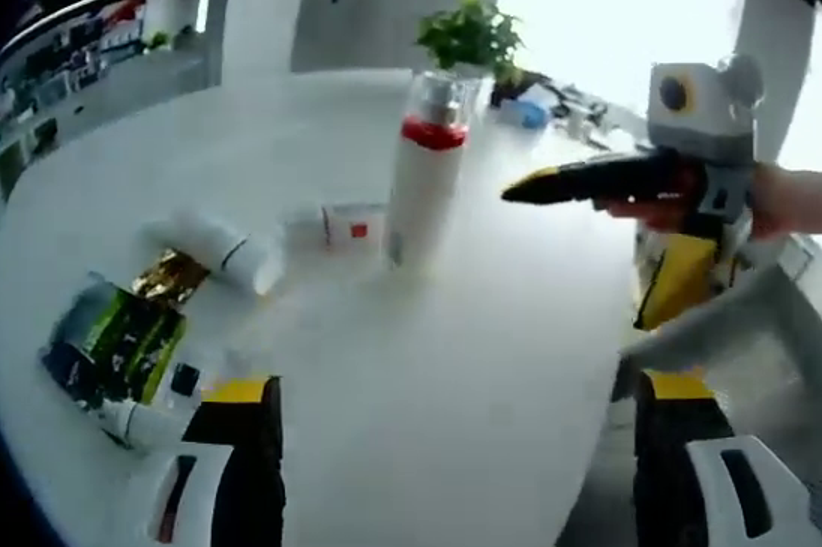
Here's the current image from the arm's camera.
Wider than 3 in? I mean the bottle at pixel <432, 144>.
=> no
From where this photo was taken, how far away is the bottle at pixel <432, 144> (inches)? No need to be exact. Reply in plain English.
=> Somewhere near 8 in.
